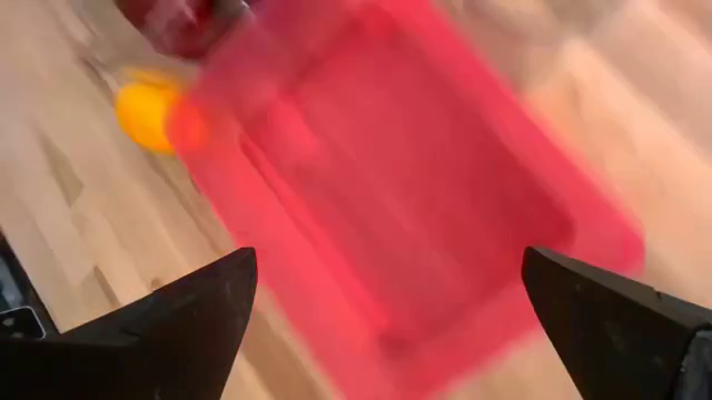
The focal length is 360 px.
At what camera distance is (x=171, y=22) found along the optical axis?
26.8cm

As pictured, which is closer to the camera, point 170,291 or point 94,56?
point 170,291

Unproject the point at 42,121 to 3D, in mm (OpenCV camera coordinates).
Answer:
(-353, -88, 393)

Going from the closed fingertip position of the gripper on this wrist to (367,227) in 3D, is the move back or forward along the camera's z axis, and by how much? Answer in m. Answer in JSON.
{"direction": "forward", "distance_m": 0.171}

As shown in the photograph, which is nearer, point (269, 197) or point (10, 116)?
point (269, 197)

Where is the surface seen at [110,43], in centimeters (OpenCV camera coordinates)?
(-25.4, -15.9, 35.9)

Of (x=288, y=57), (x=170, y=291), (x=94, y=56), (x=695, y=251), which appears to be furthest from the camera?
(x=94, y=56)

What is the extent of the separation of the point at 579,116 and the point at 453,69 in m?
0.088

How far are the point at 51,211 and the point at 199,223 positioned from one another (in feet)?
0.659

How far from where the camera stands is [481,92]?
9.70 inches

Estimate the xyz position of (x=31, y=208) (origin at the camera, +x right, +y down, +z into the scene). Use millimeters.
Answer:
(-374, 7, 402)

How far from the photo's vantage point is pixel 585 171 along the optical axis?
23.3cm

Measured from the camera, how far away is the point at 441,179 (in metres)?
0.261

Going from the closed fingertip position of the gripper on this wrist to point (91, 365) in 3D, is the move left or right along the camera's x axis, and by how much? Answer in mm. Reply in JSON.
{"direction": "left", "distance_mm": 48}

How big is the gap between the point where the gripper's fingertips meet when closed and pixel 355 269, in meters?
0.180

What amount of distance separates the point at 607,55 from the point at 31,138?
1.820ft

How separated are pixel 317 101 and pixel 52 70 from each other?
1.050ft

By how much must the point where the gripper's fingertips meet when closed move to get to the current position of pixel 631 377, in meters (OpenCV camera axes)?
(0.042, 0.016, -0.039)

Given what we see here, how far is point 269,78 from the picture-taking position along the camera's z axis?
0.287 metres

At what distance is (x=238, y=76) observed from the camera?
26.3 cm

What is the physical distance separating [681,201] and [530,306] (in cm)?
11.1

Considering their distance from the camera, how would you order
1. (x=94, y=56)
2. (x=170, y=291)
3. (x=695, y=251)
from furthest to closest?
(x=94, y=56)
(x=695, y=251)
(x=170, y=291)

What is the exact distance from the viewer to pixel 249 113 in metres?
0.307

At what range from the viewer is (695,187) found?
0.217m

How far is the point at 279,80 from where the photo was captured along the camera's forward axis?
11.60 inches

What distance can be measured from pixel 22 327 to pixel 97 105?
0.253 meters

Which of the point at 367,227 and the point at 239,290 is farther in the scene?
the point at 367,227
